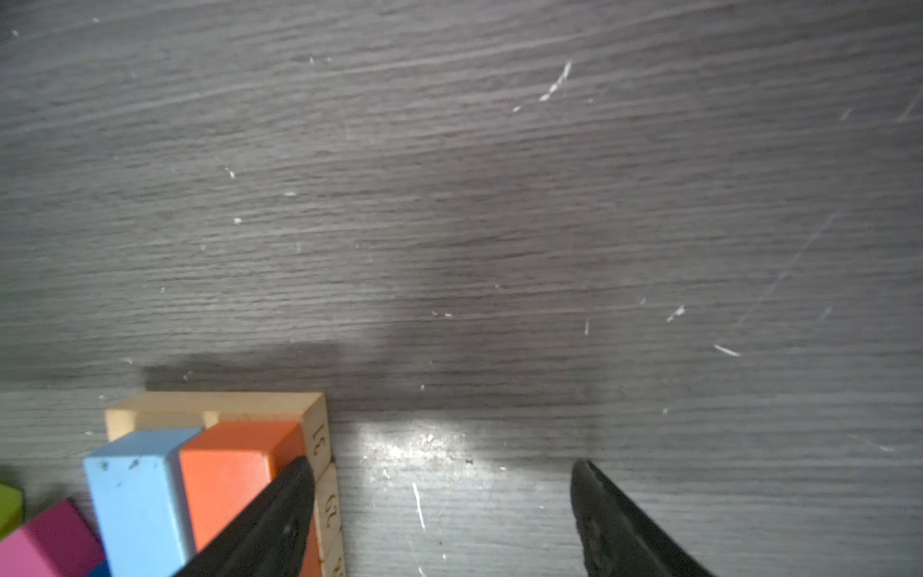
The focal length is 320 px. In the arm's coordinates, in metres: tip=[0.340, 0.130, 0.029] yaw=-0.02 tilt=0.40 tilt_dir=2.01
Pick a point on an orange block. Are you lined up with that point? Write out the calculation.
Orange block: at (235, 457)
Going straight down, the gripper lands at: (451, 439)
Offset right in the picture: about -0.058 m
Offset up in the picture: about 0.006 m (measured in the arm's xy plane; from this camera angle, the point appears below the landing spot)
Picture right, in the arm's axes = (cos(yaw), sin(yaw)) = (cos(-0.02), sin(-0.02)) = (1.000, -0.020)
Picture up, in the arm's axes = (-sin(yaw), cos(yaw)) = (0.020, 1.000)
Move = offset right * picture right + offset up * picture up = -0.058 * (1.000, -0.020) + 0.006 * (0.020, 1.000) = (-0.058, 0.007) m
New position = tip + move = (0.340, 0.130) + (-0.058, 0.007) = (0.282, 0.137) m
Length of the move = sqrt((-0.058)^2 + 0.007^2) = 0.058 m
Lined up (within 0.02 m)? 0.058 >= 0.02, so no
